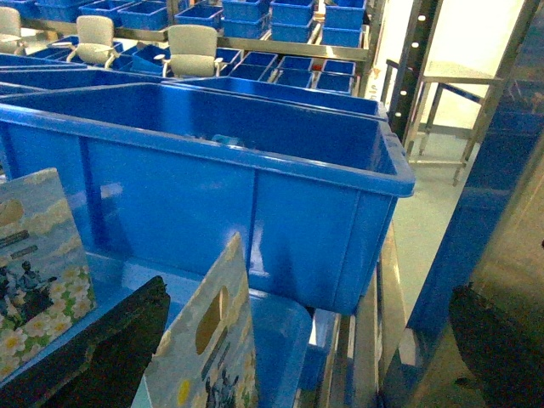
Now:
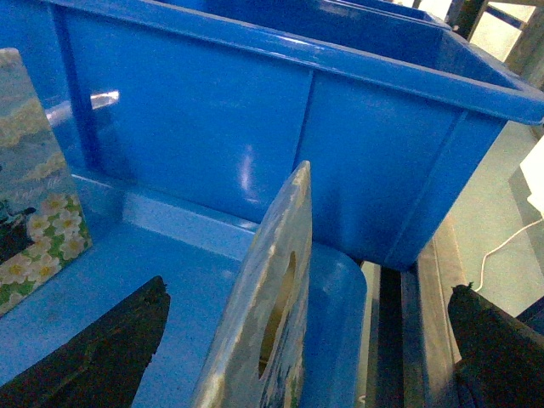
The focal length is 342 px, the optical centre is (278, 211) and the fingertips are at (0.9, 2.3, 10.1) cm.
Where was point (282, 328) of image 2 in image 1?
[220, 334]
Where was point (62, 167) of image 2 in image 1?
[78, 245]
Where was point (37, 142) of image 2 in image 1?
[63, 228]
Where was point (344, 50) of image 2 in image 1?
[273, 156]
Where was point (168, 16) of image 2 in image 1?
[155, 140]
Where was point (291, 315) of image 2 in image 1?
[231, 332]
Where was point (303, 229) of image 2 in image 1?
[235, 274]
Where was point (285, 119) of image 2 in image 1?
[241, 203]
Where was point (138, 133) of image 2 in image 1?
[135, 216]
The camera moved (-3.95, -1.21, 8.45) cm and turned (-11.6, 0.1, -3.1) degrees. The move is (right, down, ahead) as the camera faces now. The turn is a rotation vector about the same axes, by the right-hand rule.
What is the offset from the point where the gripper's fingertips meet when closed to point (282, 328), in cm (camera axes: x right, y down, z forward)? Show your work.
Same point in image 1: (220, 334)
Lens distortion: small
Without the rotation = (220, 334) rotated by (11.6, -0.1, 3.1) degrees = (218, 257)
Disparity in y = 257 - 328 = -71 px
Pixels from centre = 257 - 211 = 46 px
Depth = (focal length · move down - pixels from centre · move ahead) / disparity = (342 · (-1.21) - 46 · 8.45) / (-71) = (-413.82 - 388.7) / (-71) = -802.52 / (-71) = 11.3 cm
Right of the camera = (x - centre x) · depth / focal length = (282 - 278) · 11.3 / 342 = 0.1 cm
Down from the camera = (y - centre y) · depth / focal length = (328 - 211) · 11.3 / 342 = 3.9 cm
From the fingertips = (right, down, depth) - fingertips = (0.1, 3.9, 11.3) - (0.9, 2.3, 10.1) = (-0.8, 1.6, 1.2) cm
Is that point where the fingertips would close? no
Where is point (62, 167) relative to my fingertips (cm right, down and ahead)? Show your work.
Same point in image 1: (78, 245)
Lens distortion: small
Without the rotation = (78, 245) rotated by (11.6, -0.1, 3.1) degrees = (77, 165)
Disparity in x = 77 - 62 = 15 px
Pixels from centre = 77 - 278 = -201 px
Depth = (focal length · move right - pixels from centre · move ahead) / disparity = (342 · (-3.95) - (-201) · 8.45) / 15 = (-1350.9 - (-1698.45)) / 15 = 347.55 / 15 = 23.2 cm
Right of the camera = (x - centre x) · depth / focal length = (62 - 278) · 23.2 / 342 = -14.7 cm
Down from the camera = (y - centre y) · depth / focal length = (167 - 211) · 23.2 / 342 = -3.0 cm
From the fingertips = (right, down, depth) - fingertips = (-14.7, -3.0, 23.2) - (0.9, 2.3, 10.1) = (-15.6, -5.3, 13.1) cm
Is that point where the fingertips would close? no
